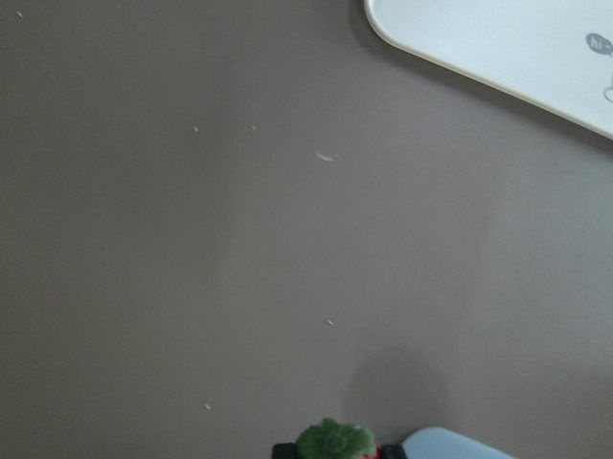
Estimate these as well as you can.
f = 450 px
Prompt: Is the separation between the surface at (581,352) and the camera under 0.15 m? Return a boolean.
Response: false

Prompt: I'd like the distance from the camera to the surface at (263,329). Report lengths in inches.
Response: 11.5 in

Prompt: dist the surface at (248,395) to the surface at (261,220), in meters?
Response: 0.113 m

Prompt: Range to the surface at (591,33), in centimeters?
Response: 36.2 cm

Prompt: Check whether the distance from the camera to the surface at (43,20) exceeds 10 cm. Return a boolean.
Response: true

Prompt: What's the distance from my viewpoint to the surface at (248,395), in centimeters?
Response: 28.6 cm

